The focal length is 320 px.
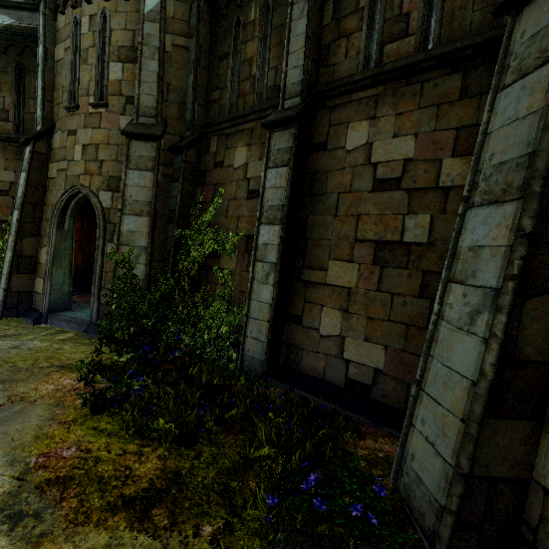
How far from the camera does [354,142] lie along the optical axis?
5.95m

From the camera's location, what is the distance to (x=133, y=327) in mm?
7721

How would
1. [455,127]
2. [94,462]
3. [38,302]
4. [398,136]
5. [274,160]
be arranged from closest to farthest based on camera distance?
[94,462] < [455,127] < [398,136] < [274,160] < [38,302]

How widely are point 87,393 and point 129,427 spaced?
1244 millimetres

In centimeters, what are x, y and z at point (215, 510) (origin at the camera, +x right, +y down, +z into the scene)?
(-58, 228, 308)

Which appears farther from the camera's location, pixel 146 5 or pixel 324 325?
pixel 146 5

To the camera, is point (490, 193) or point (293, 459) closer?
point (490, 193)

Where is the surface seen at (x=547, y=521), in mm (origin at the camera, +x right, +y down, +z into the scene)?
(2292, 2081, 2824)

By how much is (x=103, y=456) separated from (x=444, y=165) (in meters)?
6.09

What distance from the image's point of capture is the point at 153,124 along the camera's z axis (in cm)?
829

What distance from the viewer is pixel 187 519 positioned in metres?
2.95

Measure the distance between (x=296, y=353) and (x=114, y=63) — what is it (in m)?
9.01

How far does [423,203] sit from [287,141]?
279 centimetres

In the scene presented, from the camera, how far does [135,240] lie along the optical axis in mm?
7947

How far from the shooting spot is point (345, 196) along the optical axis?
19.6ft

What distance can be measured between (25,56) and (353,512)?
51.4 feet

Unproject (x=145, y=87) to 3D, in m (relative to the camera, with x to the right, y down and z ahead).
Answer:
(-3.40, -4.94, 8.19)

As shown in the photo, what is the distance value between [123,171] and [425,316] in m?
7.59

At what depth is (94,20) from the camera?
8.46 metres

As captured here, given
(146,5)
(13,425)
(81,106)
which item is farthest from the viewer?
(81,106)

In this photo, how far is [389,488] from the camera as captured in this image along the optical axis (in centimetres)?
365

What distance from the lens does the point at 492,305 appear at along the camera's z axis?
285 centimetres

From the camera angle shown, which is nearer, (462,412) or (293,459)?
(462,412)
